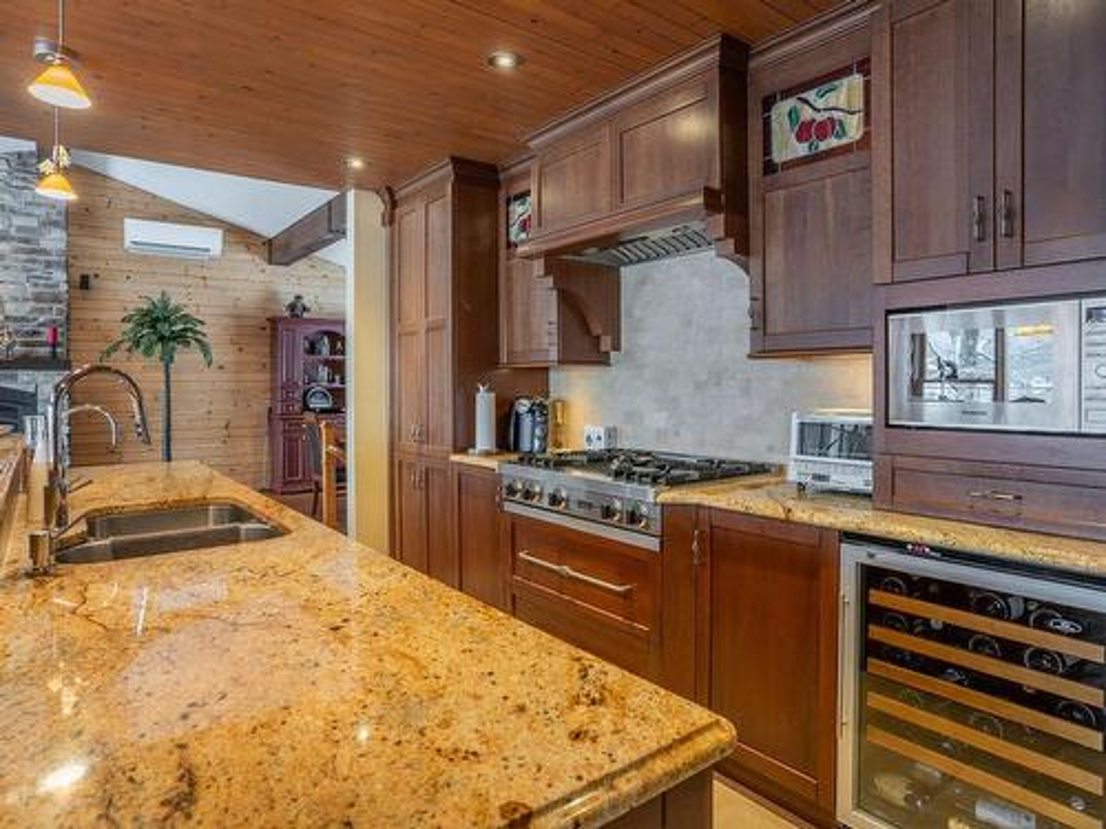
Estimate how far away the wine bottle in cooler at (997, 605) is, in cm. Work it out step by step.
Edges: (968, 601), (1025, 611)
Real span ≈ 13.3 cm
Apparent span = √((1025 − 968)² + (611 − 601)²) = 58 px
Focal length ≈ 710 px
Depth = focal length × real span ÷ apparent span = 710 × 13.3 ÷ 58 = 162.8 cm
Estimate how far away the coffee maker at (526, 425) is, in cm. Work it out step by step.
Edges: (528, 396), (528, 454)
Real span ≈ 30.9 cm
Apparent span = 454 − 396 = 58 px
Depth = focal length × real span ÷ apparent span = 710 × 30.9 ÷ 58 = 378.3 cm
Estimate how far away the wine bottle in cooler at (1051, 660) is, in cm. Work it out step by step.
Edges: (1022, 655), (1079, 669)
Real span ≈ 12.7 cm
Apparent span = √((1079 − 1022)² + (669 − 655)²) = 59 px
Depth = focal length × real span ÷ apparent span = 710 × 12.7 ÷ 59 = 152.8 cm
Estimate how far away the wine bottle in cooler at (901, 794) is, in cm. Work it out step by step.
Edges: (872, 781), (930, 801)
Real span ≈ 15.9 cm
Apparent span = √((930 − 872)² + (801 − 781)²) = 61 px
Depth = focal length × real span ÷ apparent span = 710 × 15.9 ÷ 61 = 185.1 cm
